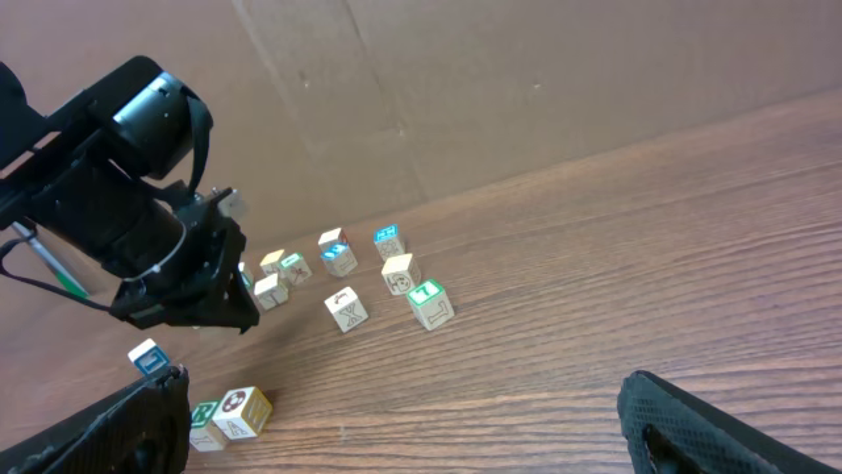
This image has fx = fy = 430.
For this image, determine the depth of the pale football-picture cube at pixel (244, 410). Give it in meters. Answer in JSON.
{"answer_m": 0.350}
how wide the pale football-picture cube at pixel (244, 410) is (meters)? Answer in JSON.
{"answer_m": 0.042}
